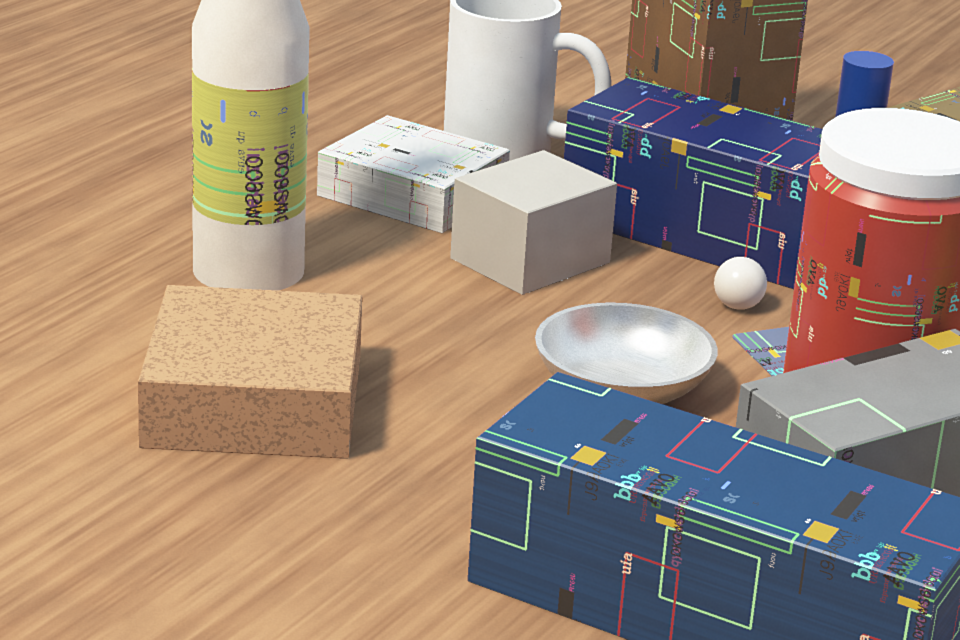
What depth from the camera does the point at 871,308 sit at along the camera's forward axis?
1023mm

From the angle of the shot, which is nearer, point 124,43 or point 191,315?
point 191,315

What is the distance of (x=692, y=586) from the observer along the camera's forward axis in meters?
0.889

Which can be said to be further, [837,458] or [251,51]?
[251,51]

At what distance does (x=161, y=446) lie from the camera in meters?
1.032

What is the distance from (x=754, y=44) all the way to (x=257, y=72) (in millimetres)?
323

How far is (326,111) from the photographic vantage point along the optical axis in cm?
142.4

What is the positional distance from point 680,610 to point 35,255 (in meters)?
0.474

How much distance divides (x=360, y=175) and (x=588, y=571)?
0.426 m

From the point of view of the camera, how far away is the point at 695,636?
89.8 cm

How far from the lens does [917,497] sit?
2.927 feet

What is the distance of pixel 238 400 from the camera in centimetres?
102.1

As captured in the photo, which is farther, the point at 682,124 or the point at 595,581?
the point at 682,124

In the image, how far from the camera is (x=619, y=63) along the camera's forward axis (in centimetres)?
153.3

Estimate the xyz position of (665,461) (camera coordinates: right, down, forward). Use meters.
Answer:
(0.075, 0.057, 0.907)

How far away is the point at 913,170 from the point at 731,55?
0.317 metres

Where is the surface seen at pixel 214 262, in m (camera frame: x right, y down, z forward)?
(-0.140, -0.030, 1.180)
